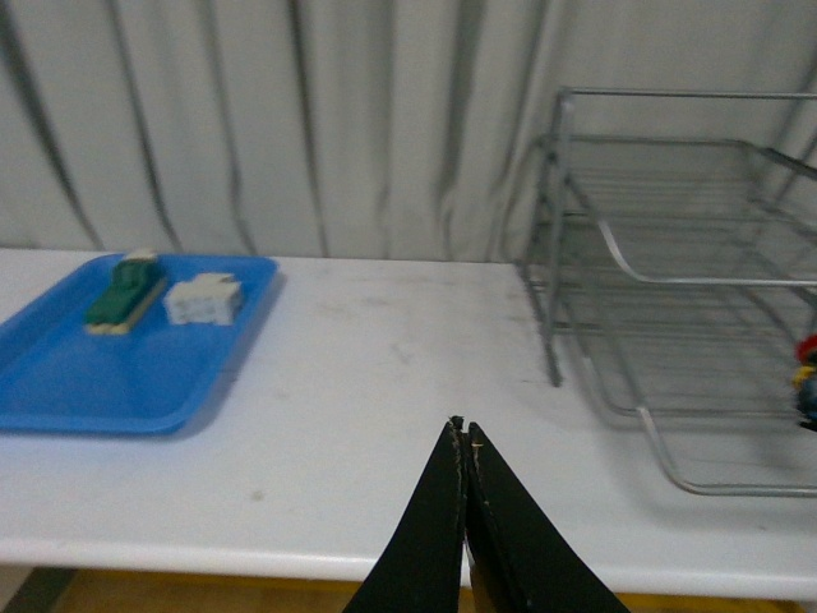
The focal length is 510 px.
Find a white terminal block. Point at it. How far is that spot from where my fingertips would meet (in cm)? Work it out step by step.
Where the fingertips would meet: at (452, 421), depth ≈ 10.2 cm
White terminal block: at (211, 299), depth ≈ 58.2 cm
Ahead = object depth − fingertip depth = 58.2 − 10.2 = 48.0 cm
Right of the fingertips ≈ -23.4 cm
Down from the fingertips ≈ -3.8 cm
Straight-line distance = √(ahead² + right² + down²) = √(48.0² + (-23.4)² + (-3.8)²) = 53.5 cm
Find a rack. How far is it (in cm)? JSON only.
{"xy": [716, 318], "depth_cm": 61.6}
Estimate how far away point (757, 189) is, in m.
0.609
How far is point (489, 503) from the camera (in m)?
0.076
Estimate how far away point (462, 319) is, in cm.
61.6
